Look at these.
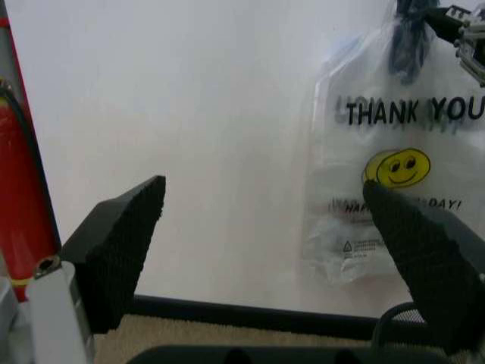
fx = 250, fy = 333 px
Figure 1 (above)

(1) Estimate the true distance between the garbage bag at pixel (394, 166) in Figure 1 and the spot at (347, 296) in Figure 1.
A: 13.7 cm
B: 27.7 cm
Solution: B: 27.7 cm
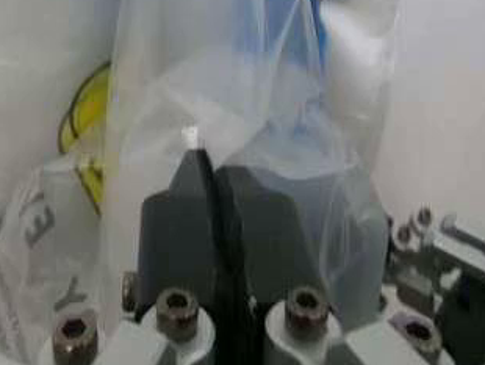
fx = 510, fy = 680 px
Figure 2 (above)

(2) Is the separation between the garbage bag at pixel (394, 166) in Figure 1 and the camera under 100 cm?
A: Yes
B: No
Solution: A: Yes
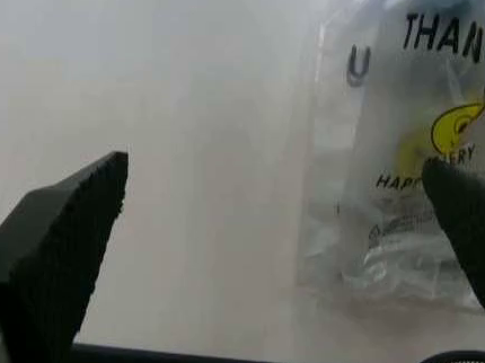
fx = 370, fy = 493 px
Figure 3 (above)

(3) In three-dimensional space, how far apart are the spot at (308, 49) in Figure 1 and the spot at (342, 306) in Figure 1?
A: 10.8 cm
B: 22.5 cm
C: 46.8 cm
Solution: C: 46.8 cm
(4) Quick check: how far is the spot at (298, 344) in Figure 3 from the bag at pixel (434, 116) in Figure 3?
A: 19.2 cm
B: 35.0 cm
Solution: B: 35.0 cm
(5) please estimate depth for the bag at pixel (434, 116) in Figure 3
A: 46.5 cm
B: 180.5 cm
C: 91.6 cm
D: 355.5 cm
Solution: A: 46.5 cm
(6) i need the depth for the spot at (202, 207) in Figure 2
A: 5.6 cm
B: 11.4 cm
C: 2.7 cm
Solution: B: 11.4 cm
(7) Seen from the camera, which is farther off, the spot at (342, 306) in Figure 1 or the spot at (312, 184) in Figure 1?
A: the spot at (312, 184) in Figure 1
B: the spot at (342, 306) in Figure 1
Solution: B: the spot at (342, 306) in Figure 1
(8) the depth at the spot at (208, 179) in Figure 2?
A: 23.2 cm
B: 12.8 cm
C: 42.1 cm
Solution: B: 12.8 cm
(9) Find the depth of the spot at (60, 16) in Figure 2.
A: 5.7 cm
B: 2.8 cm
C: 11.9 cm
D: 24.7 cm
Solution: D: 24.7 cm
